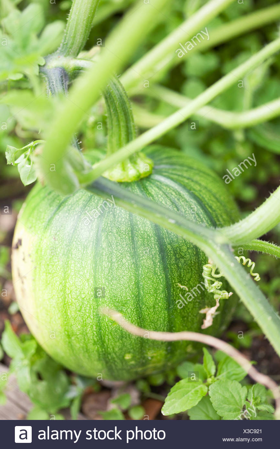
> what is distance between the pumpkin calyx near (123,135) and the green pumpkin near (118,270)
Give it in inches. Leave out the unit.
4.6
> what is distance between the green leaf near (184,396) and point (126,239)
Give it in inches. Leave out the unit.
5.3
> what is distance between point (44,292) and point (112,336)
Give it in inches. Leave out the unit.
2.7
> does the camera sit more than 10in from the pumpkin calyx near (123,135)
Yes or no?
Yes.
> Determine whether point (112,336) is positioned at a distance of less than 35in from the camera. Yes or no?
Yes.
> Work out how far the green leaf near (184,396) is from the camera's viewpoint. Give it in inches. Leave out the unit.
20.5
